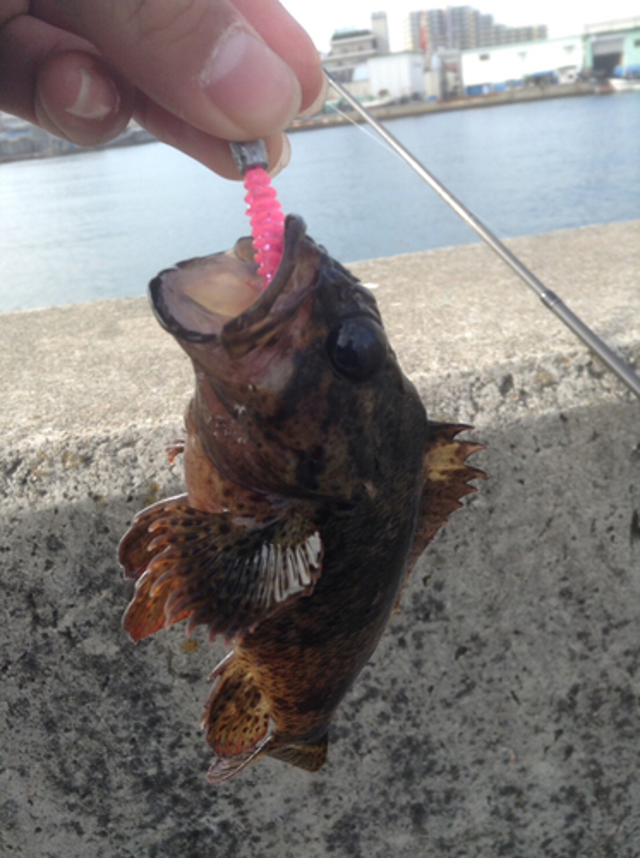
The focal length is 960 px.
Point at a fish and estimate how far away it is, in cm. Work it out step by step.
Pixel: (289, 493)
Endpoints: (273, 755), (299, 220)
Apparent size = sqrt((299 - 273)^2 + (755 - 220)^2) = 536 px
True size: about 12.7 cm
Distance from the camera = focal length * true size / apparent size = 960 * 12.7 / 536 = 22.7 cm
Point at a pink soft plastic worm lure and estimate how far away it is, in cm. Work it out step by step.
Pixel: (261, 206)
Endpoints: (249, 141), (270, 282)
Apparent size = sqrt((270 - 249)^2 + (282 - 141)^2) = 143 px
True size: about 3.2 cm
Distance from the camera = focal length * true size / apparent size = 960 * 3.2 / 143 = 21.5 cm
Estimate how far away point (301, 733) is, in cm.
26.7
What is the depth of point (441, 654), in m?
0.342
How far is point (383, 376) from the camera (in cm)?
22.7
